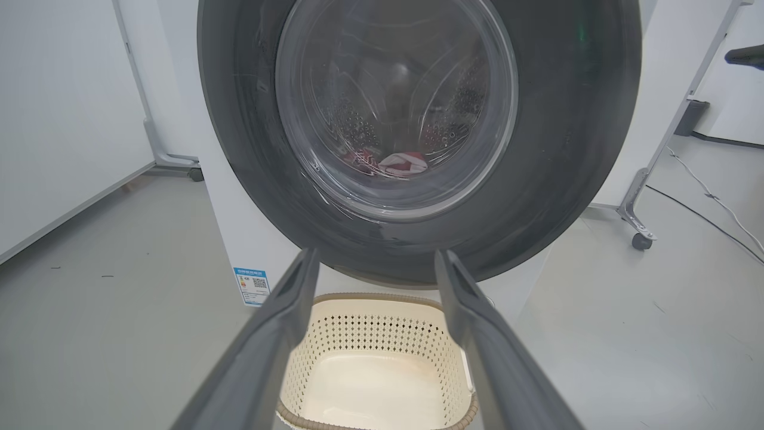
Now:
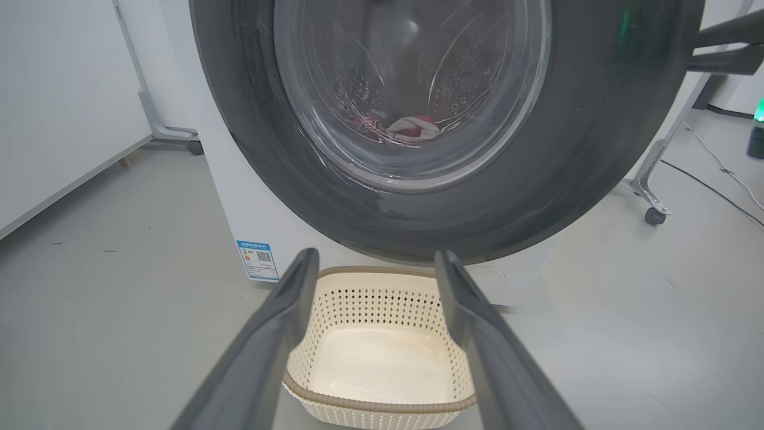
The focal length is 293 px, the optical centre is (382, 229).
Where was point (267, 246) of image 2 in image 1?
[263, 273]
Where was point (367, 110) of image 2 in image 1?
[361, 146]
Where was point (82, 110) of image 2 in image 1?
[88, 138]
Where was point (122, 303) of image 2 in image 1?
[116, 328]
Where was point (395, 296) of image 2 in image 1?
[387, 322]
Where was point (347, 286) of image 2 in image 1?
[340, 313]
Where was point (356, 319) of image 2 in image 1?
[349, 345]
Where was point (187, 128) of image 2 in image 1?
[189, 156]
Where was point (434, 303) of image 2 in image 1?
[425, 329]
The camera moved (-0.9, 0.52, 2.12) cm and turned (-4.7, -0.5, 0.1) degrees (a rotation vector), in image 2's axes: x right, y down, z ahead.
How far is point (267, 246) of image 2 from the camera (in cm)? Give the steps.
In image 1: (263, 273)
Lens distortion: small
With the camera's turn undone = (263, 273) rotated by (4.7, 0.5, -0.1) degrees = (267, 249)
Parallax in y = 249 − 246 = 3 px, too small to triangulate
Depth by eye ≈ 55.7 cm
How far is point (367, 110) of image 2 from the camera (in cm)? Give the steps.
In image 1: (361, 146)
Lens distortion: small
With the camera's turn undone = (361, 146) rotated by (4.7, 0.5, -0.1) degrees = (363, 119)
Parallax in y = 119 − 110 = 9 px, too small to triangulate
Depth by eye ≈ 46.3 cm
